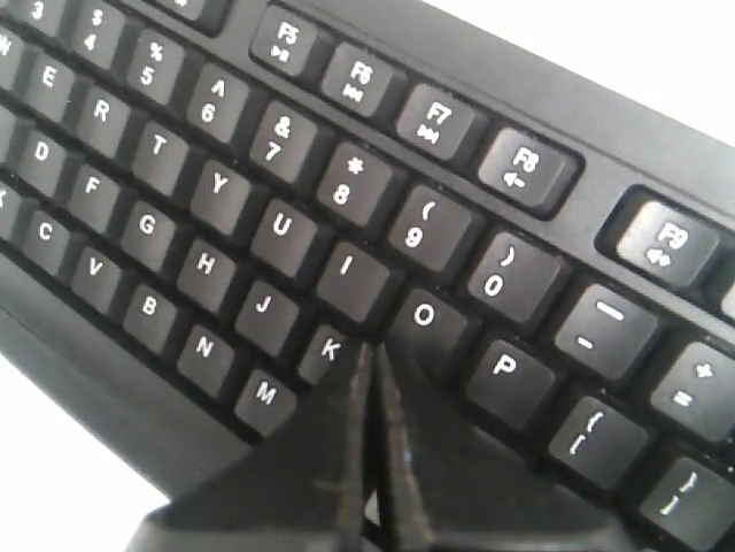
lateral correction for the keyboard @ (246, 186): left
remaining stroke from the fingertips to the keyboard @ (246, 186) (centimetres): 2.8
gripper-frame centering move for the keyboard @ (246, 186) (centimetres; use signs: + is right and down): [-2.9, -4.2]
